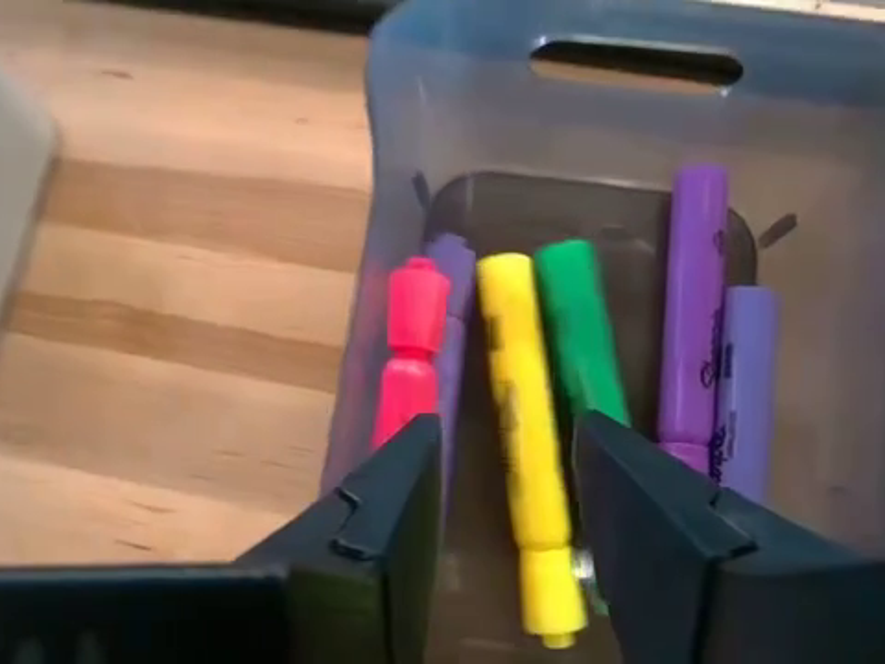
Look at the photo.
In a Ken Burns effect going from the yellow marker near <550, 605> to the purple marker near <701, 181>, does the view drift right or left?
Right
If the arm swaps the places of the yellow marker near <550, 605> and the purple marker near <701, 181>, which way does the purple marker near <701, 181> travel in the image, right or left?
Left
If the screen darkens row by row starting at the top, which of the yellow marker near <550, 605> or the purple marker near <701, 181> goes dark first?
The purple marker
